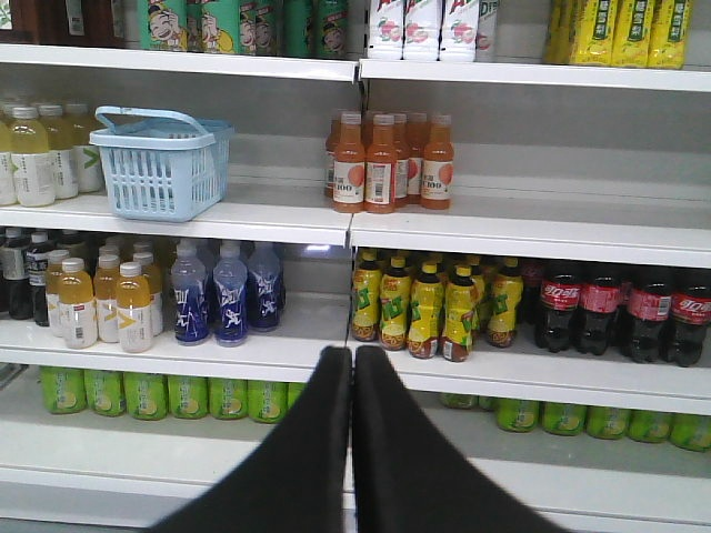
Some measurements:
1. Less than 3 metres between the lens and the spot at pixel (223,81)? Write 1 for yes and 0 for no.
1
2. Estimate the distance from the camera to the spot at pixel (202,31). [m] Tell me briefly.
0.96 metres from the camera.
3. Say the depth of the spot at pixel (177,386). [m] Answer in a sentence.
It's about 1.33 metres away.
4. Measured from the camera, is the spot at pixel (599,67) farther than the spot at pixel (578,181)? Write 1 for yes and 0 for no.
0
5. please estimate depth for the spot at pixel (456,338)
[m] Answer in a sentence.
It's 1.14 metres away.
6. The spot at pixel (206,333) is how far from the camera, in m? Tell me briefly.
1.20 metres, roughly.
